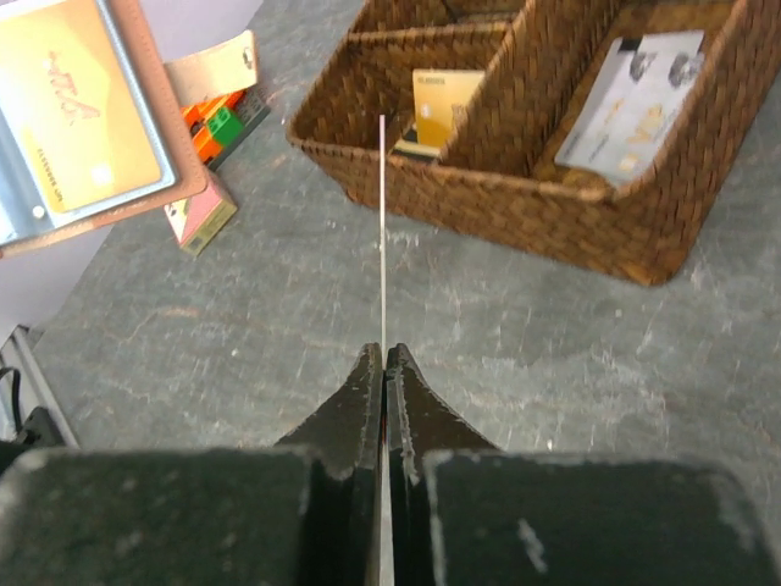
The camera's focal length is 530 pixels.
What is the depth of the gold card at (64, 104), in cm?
24.1
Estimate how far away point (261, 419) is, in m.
0.381
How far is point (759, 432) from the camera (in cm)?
21.6
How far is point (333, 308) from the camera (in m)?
0.387
